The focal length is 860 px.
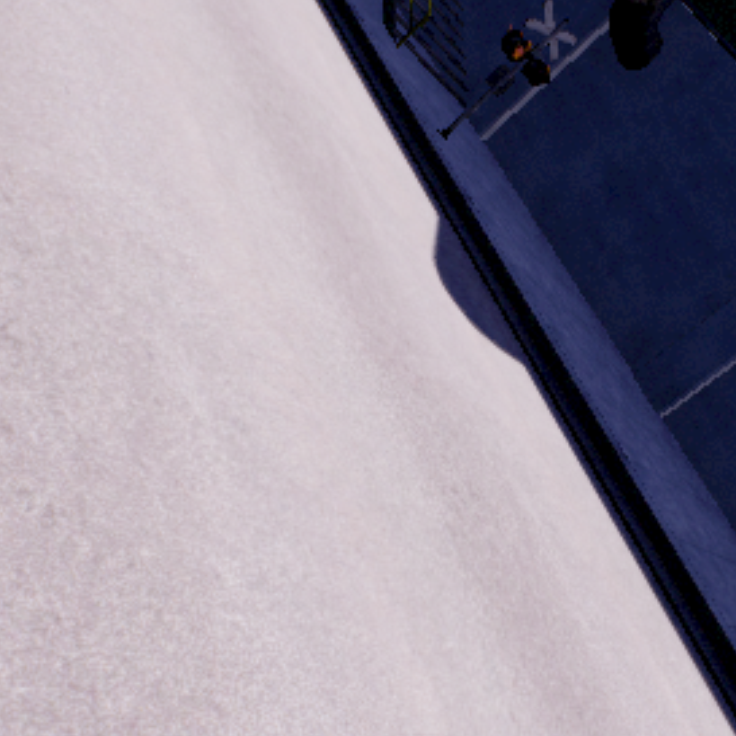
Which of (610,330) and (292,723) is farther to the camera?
(610,330)

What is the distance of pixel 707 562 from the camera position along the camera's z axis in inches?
410

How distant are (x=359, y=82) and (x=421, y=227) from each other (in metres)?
4.04

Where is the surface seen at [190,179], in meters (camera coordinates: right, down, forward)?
(-1.22, -1.34, 6.92)

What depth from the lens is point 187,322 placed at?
18.0ft

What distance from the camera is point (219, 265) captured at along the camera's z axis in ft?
20.7

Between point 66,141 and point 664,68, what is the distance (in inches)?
565

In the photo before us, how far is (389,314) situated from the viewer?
8.26 metres

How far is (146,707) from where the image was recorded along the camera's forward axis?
3.35 metres

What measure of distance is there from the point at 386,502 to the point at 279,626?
1720mm

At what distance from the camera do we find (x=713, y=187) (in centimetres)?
1556

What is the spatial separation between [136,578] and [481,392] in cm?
549

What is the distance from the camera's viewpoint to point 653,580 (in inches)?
356

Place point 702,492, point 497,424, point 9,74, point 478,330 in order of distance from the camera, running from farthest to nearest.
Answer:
point 702,492 → point 478,330 → point 497,424 → point 9,74

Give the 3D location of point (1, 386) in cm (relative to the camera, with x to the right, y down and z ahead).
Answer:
(-147, 11, 402)

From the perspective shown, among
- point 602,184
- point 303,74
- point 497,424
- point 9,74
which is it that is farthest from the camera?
point 602,184

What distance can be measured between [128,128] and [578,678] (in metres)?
5.07

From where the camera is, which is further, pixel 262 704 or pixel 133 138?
pixel 133 138

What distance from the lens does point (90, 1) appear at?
25.6ft

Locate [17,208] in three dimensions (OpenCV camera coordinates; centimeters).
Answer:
(-172, -78, 503)

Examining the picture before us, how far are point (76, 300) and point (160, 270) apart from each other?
896mm

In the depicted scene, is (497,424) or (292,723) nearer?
(292,723)

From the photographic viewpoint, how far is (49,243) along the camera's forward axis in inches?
198
